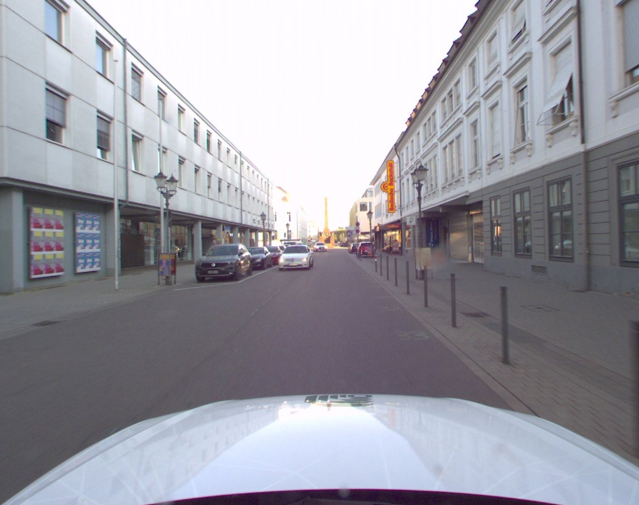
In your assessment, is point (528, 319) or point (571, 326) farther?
point (528, 319)

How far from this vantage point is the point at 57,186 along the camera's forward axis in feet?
51.2

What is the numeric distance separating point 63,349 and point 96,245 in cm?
1437

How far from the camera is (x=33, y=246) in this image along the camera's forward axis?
15420mm

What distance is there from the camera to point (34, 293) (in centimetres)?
1422

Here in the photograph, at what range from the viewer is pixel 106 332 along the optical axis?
767 cm

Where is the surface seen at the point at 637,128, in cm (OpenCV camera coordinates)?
(725, -278, 907)

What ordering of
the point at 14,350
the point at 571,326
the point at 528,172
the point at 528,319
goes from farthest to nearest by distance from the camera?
the point at 528,172
the point at 528,319
the point at 571,326
the point at 14,350

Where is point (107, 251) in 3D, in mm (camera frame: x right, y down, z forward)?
(-10130, -76, 20369)

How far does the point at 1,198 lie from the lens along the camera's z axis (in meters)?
14.0

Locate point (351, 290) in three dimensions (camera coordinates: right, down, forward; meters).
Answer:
(1.04, 1.15, 12.93)

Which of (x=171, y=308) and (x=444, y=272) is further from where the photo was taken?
(x=444, y=272)

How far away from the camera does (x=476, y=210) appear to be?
994 inches

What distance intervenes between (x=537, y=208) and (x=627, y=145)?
4.48 metres

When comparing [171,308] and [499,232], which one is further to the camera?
[499,232]

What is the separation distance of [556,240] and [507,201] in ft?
11.5

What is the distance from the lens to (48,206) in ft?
53.4

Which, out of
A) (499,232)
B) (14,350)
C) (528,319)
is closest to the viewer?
(14,350)

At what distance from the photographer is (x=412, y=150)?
36240 millimetres

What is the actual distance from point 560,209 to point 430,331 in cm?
830

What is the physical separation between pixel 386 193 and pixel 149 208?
36.3 metres

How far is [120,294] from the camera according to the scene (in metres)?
13.7

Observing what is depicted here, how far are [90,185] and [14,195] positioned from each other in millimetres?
3772
